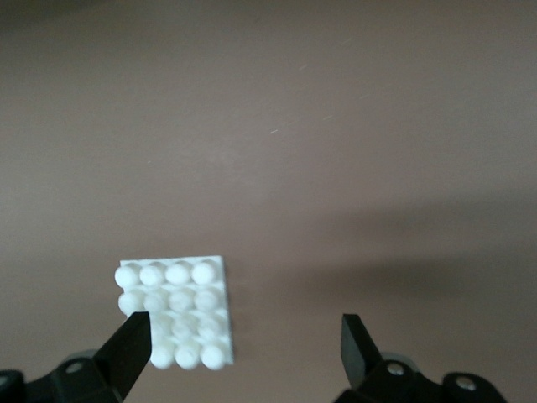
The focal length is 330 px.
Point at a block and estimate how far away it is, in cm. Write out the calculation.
Location: (181, 291)
Edges: (170, 258), (176, 363)
Apparent span = √((176 - 170)² + (363 - 258)²) = 105 px
True span ≈ 11.7 cm
Depth = focal length × true span / apparent span = 330 × 11.7 / 105 = 36.8 cm
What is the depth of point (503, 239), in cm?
31.5
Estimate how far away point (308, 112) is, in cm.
34.0
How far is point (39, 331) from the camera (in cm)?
41.6
